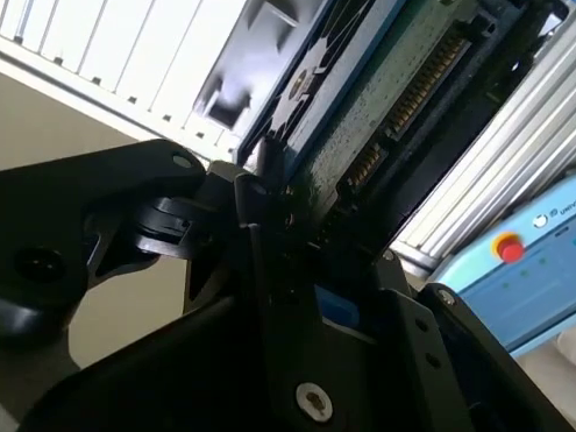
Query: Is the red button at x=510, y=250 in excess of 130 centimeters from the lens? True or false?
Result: false
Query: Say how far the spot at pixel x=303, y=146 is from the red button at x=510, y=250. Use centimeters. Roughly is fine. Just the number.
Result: 49
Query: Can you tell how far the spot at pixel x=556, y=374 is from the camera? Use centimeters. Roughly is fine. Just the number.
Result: 94
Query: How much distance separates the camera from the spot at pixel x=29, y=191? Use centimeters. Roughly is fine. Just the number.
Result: 8
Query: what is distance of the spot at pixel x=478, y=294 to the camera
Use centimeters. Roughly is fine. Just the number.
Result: 60
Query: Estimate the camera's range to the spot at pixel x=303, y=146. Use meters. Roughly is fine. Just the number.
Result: 0.14
